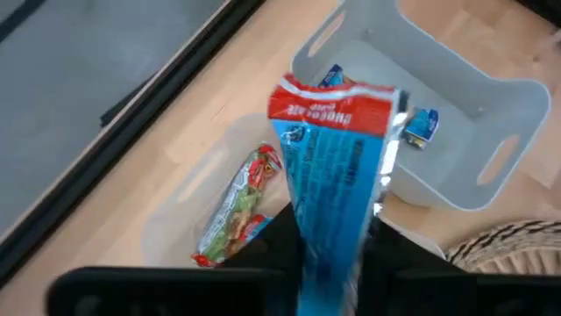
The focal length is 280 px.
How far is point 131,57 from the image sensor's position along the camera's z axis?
121.1cm

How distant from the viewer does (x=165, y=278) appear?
0.036 metres

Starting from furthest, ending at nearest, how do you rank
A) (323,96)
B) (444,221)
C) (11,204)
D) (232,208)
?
(11,204)
(444,221)
(232,208)
(323,96)

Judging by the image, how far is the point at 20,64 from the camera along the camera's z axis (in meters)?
1.183

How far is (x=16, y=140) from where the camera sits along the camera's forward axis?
1.122 metres

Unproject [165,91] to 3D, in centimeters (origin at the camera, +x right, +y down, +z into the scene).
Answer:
(-12.3, -7.2, 29.5)

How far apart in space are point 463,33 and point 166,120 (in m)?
0.361

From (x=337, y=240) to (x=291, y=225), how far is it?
0.047ft

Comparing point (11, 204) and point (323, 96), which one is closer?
point (323, 96)

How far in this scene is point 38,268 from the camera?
0.263 meters

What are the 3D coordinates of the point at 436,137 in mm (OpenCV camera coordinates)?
(165, -26, 305)

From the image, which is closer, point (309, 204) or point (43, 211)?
point (309, 204)

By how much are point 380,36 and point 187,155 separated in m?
0.242

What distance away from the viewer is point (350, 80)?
310 millimetres

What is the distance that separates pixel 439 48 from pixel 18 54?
63.25 inches

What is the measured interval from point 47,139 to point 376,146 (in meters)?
1.436

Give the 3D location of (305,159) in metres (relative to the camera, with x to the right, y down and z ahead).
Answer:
(0.006, 0.000, 0.072)

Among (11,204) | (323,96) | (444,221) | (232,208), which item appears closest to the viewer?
(323,96)

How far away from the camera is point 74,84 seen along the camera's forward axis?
1175 millimetres

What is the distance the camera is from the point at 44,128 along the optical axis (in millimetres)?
1133

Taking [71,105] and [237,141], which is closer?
[237,141]

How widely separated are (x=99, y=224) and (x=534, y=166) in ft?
1.505

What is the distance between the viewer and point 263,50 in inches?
12.67
